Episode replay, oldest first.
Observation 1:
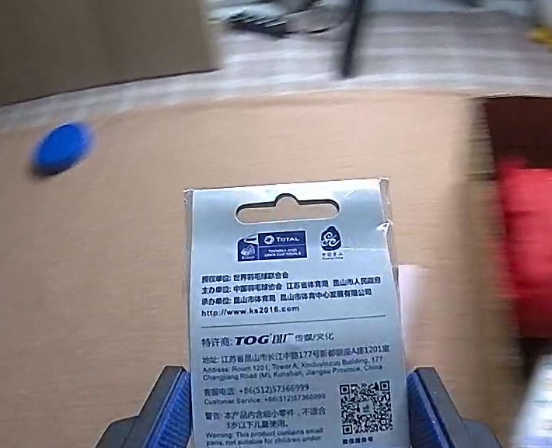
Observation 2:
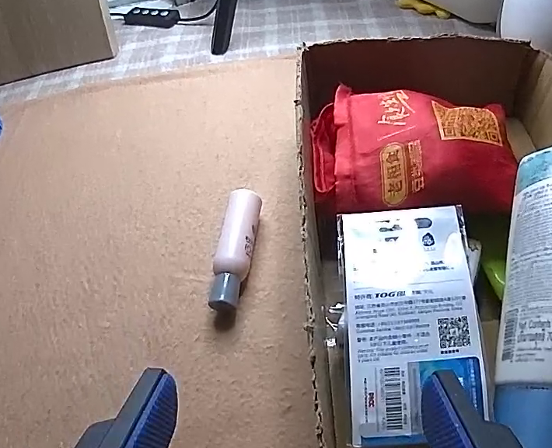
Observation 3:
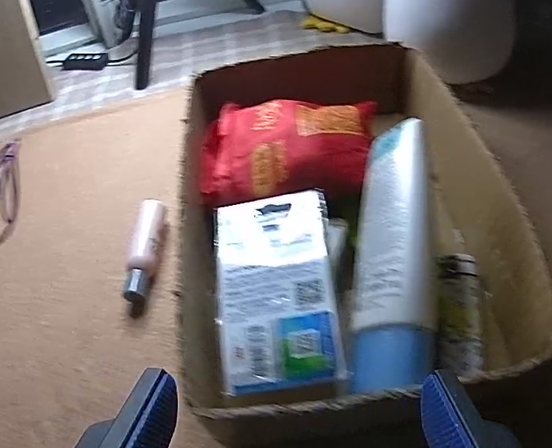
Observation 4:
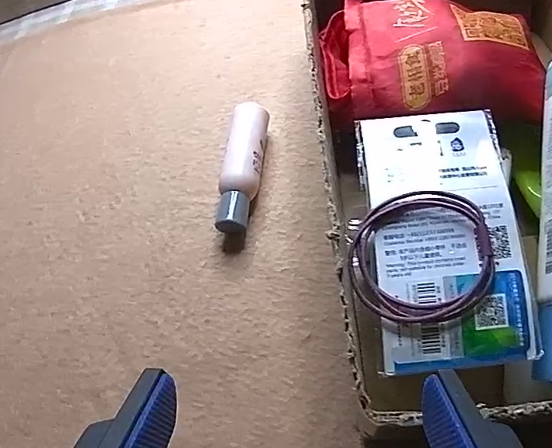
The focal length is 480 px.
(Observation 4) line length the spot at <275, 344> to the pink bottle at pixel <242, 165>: 0.088 m
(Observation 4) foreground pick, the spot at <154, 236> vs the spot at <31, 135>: the spot at <154, 236>
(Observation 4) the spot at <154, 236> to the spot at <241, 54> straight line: 0.144 m
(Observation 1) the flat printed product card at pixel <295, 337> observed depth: 0.120 m
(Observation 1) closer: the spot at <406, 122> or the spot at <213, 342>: the spot at <213, 342>
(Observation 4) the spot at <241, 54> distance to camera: 0.311 m
